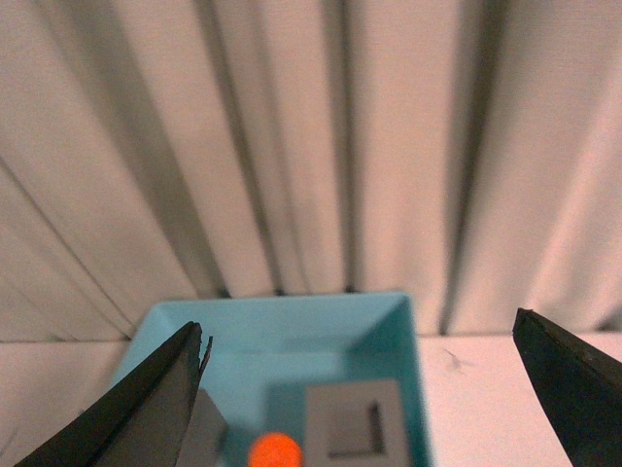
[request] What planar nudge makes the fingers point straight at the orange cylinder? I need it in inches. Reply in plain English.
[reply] The in-plane displacement between the gripper axis and the orange cylinder amounts to 1.6 in left and 10.1 in down.
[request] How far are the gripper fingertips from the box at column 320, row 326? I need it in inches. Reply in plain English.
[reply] The gap between the jaw tips and the box is about 14.8 in.
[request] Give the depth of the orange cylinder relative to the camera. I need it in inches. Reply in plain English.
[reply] The orange cylinder appears at a camera distance of 13.1 in.
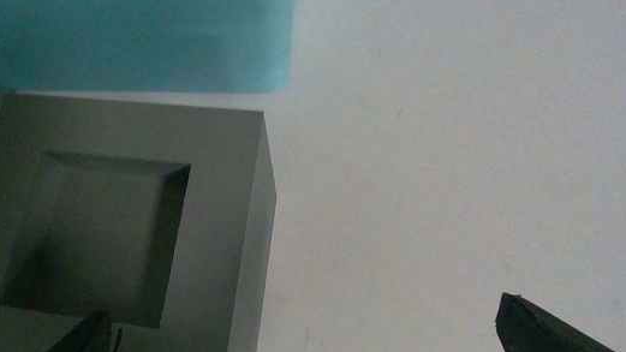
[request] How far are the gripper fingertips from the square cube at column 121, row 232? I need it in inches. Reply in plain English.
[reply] The gap between the jaw tips and the square cube at column 121, row 232 is about 2.8 in.
